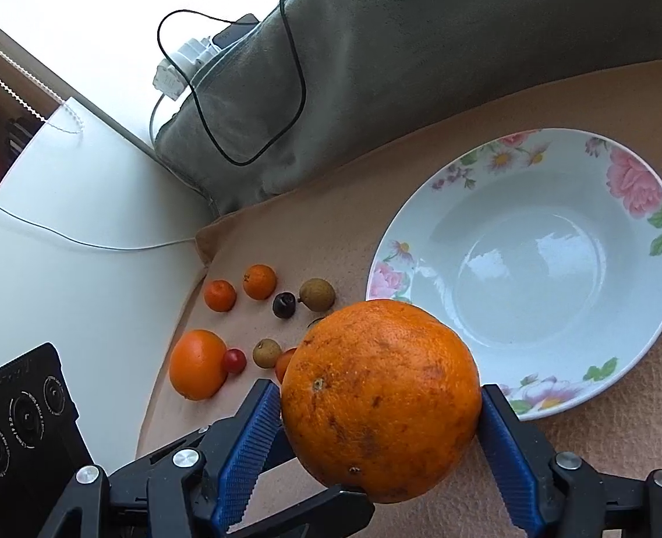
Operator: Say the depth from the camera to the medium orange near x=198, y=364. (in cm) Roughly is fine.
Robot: around 34 cm
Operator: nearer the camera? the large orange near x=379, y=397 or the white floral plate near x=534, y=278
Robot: the large orange
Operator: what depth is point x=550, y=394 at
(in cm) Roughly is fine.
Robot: around 11 cm
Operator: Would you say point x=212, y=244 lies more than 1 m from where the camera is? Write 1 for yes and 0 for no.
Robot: 0
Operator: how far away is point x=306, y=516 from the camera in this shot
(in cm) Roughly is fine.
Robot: around 9 cm
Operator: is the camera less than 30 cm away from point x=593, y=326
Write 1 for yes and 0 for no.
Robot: 1
